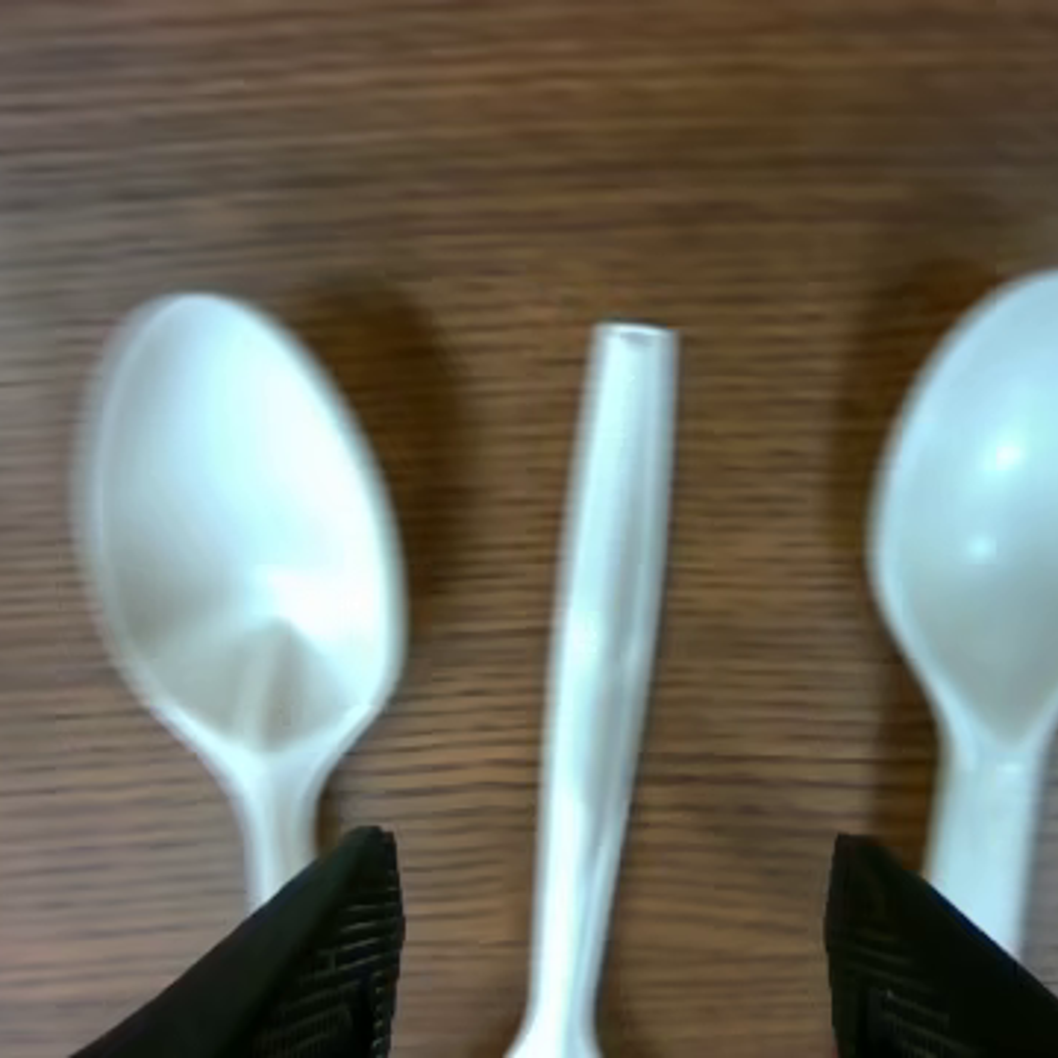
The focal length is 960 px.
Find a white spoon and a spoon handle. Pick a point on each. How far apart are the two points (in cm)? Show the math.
White spoon: at (239, 574), depth ≈ 11.5 cm
Spoon handle: at (606, 648), depth ≈ 12.7 cm
Difference in the image plane ≈ 4.5 cm
Depth difference = 12.7 − 11.5 = 1.2 cm
Distance = √(difference in the image plane² + depth difference²) = √(4.5² + 1.2²) = 4.7 cm
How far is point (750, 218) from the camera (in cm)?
11.3
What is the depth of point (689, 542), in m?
0.124
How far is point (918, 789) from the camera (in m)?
0.134
